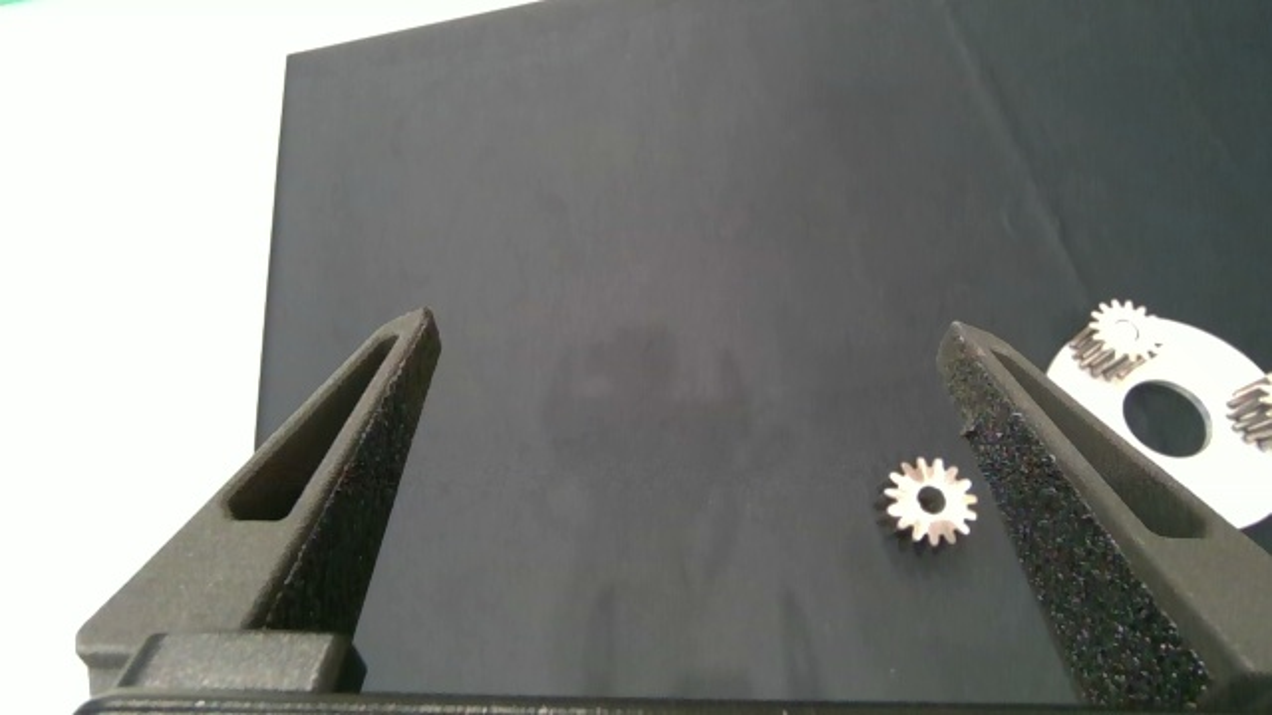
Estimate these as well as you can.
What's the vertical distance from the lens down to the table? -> 413 mm
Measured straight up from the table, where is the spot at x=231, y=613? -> 346 mm
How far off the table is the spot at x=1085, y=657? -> 316 mm
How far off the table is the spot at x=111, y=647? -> 349 mm
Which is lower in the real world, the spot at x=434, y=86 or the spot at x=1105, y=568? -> The spot at x=434, y=86
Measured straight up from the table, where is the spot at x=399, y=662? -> 0 mm
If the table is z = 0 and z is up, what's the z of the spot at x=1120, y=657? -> 324 mm
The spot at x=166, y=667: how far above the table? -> 352 mm
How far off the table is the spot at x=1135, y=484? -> 322 mm
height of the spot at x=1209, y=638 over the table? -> 337 mm
